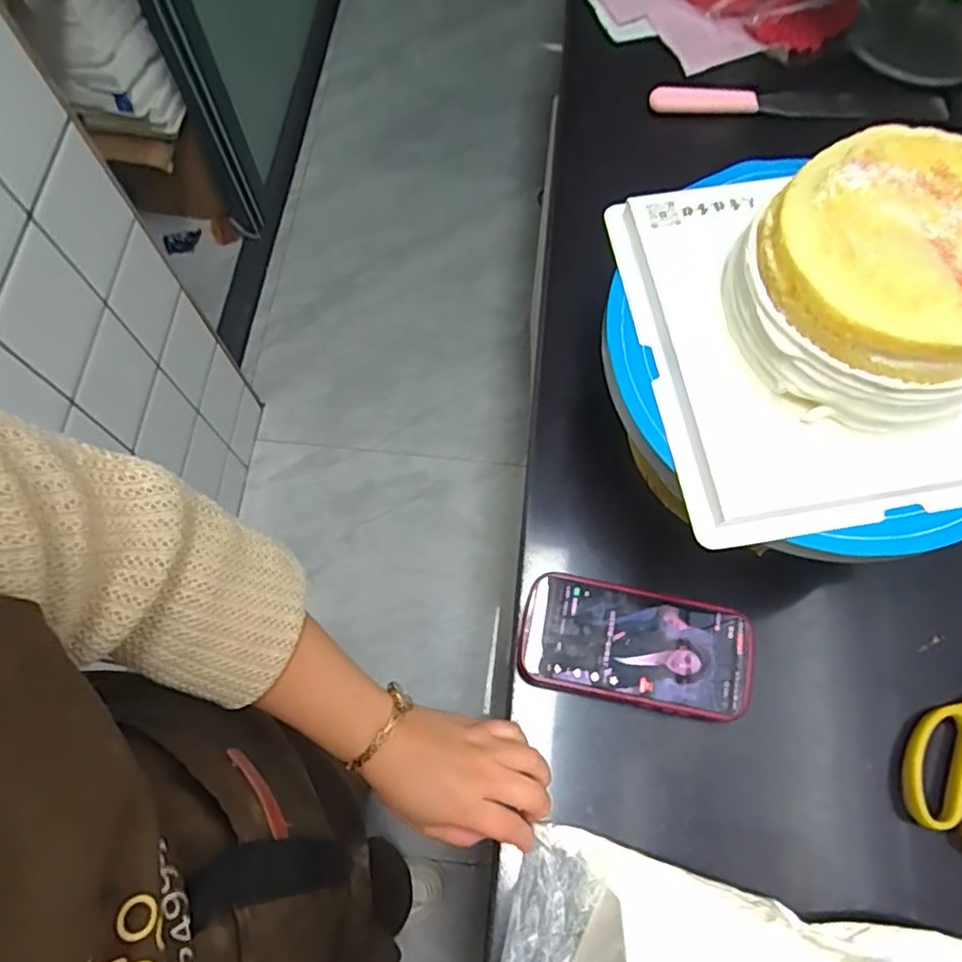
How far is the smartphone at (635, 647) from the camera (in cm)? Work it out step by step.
Opposite edges: (519, 623), (753, 672)
Actual span across the view: about 17.7 cm
Apparent span = sqrt((753 - 519)^2 + (672 - 623)^2) = 239 px
Focal length: about 620 px
Depth = focal length * actual span / apparent span = 620 * 17.7 / 239 = 45.9 cm
